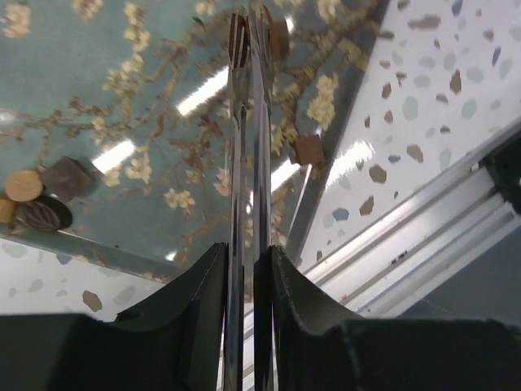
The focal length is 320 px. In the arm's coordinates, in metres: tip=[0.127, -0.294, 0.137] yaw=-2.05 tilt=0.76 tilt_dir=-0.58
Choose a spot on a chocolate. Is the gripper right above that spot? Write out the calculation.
Chocolate: at (66, 179)
Spot straight below the gripper: (240, 214)
Offset right in the image ~ -0.131 m
Offset up in the image ~ 0.030 m
Image right, in the arm's axes = (cos(yaw), sin(yaw)) = (cos(-2.05), sin(-2.05)) = (-0.461, -0.887)
Image up, in the arm's axes = (-sin(yaw), cos(yaw)) = (0.887, -0.461)
Move = offset right * image right + offset up * image up = -0.131 * (-0.461, -0.887) + 0.030 * (0.887, -0.461) = (0.087, 0.102) m
New position = tip + move = (0.127, -0.294) + (0.087, 0.102) = (0.214, -0.192) m
Length of the move = sqrt(0.087**2 + 0.102**2) = 0.134 m
Lined up (within 0.02 m)? 0.134 >= 0.02, so no
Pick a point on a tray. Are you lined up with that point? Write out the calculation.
Tray: at (112, 85)
Spot straight below the gripper: (240, 214)
Offset right in the image ~ -0.100 m
Offset up in the image ~ 0.103 m
Image right, in the arm's axes = (cos(yaw), sin(yaw)) = (cos(-2.05), sin(-2.05)) = (-0.461, -0.887)
Image up, in the arm's axes = (-sin(yaw), cos(yaw)) = (0.887, -0.461)
Move = offset right * image right + offset up * image up = -0.100 * (-0.461, -0.887) + 0.103 * (0.887, -0.461) = (0.137, 0.041) m
New position = tip + move = (0.127, -0.294) + (0.137, 0.041) = (0.264, -0.253) m
Length of the move = sqrt(0.137**2 + 0.041**2) = 0.143 m
Lined up (within 0.02 m)? 0.143 >= 0.02, so no
